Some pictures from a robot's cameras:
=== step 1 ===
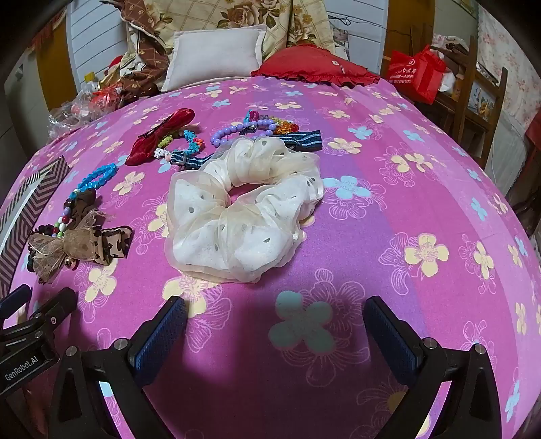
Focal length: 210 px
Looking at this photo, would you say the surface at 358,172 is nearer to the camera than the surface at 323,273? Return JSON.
{"value": false}
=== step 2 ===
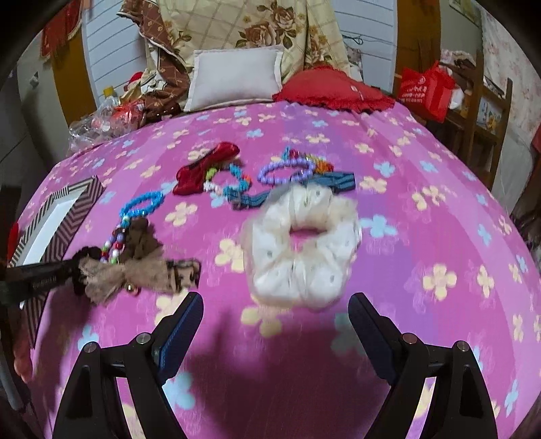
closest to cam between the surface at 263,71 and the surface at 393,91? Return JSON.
{"value": "surface at 263,71"}
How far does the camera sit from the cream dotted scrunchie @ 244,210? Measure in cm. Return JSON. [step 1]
{"value_cm": 11.7}
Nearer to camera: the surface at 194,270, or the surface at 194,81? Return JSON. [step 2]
{"value": "surface at 194,270"}
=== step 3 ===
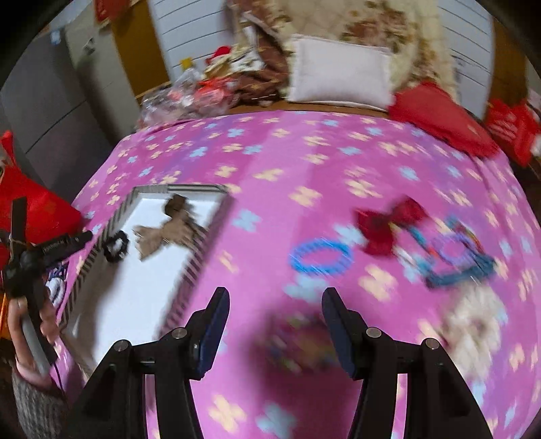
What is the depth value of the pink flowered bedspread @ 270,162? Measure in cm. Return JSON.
{"value_cm": 37.5}
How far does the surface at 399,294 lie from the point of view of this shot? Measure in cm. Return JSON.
{"value_cm": 20.5}
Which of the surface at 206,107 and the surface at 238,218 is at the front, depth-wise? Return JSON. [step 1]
{"value": "surface at 238,218"}
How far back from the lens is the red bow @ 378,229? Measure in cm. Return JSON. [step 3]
{"value_cm": 24.1}
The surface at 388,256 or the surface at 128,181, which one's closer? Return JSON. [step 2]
{"value": "surface at 388,256"}
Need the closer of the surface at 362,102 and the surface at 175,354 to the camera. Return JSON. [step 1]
{"value": "surface at 175,354"}
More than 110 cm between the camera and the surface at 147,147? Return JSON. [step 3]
{"value": false}
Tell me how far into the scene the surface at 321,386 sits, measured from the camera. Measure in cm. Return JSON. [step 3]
{"value_cm": 16.4}
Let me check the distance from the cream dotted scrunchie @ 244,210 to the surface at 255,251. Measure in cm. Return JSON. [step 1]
{"value_cm": 2.7}
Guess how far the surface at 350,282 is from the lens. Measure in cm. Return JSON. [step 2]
{"value_cm": 16.8}
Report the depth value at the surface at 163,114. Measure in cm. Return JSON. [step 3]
{"value_cm": 62.5}
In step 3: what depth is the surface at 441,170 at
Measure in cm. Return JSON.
{"value_cm": 31.9}
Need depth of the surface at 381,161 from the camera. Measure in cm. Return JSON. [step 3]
{"value_cm": 34.5}
